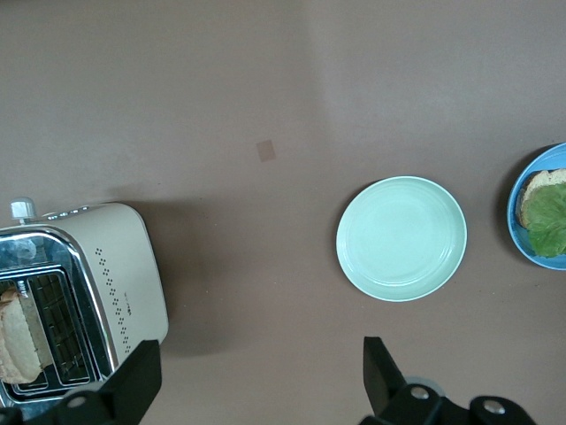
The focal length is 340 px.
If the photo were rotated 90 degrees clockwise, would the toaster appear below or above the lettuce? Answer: Above
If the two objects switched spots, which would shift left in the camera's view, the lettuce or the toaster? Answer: The lettuce
